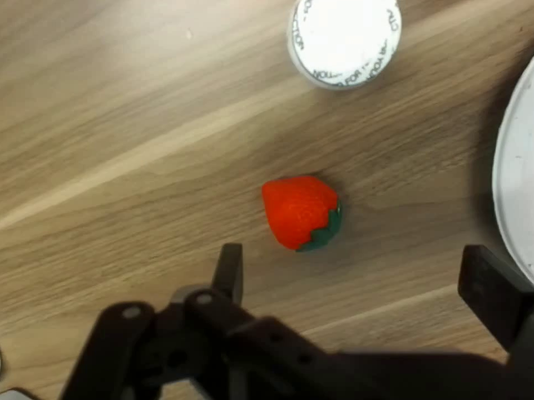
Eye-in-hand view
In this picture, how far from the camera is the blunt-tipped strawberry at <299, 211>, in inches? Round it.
I'd estimate 9 inches.
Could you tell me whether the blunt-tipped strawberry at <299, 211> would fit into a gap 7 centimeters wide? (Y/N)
Y.
